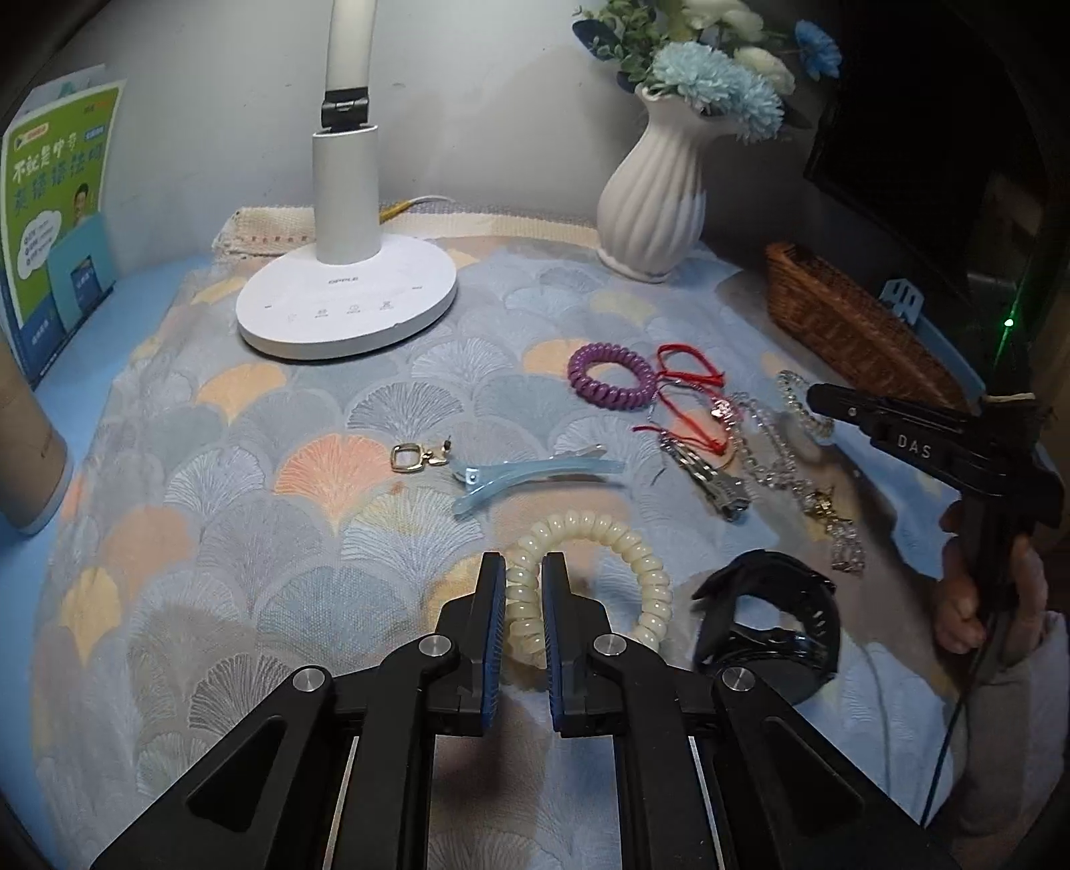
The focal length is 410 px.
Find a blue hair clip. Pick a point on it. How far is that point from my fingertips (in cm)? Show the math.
Where the fingertips would meet: pixel (525, 562), depth ≈ 13.1 cm
Blue hair clip: pixel (535, 471), depth ≈ 17.5 cm
Ahead = object depth - fingertip depth = 17.5 - 13.1 = 4.4 cm
Right of the fingertips ≈ 0.4 cm
Down from the fingertips ≈ -2.8 cm
Total distance = √(ahead² + right² + down²) = √(4.4² + 0.4² + (-2.8)²) = 5.2 cm
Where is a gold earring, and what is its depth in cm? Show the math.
Pixel: (412, 459)
Edge pixels: (389, 459), (448, 455)
Span in the image = √((448 - 389)² + (459 - 455)²) = 59 px
True span ≈ 2.7 cm
Distance = focal length × true span / span in the image = 410 × 2.7 / 59 = 18.8 cm
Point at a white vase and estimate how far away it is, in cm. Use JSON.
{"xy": [653, 201], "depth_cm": 27.2}
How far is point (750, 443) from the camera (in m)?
0.221
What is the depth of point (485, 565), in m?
0.110
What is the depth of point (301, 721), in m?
0.052
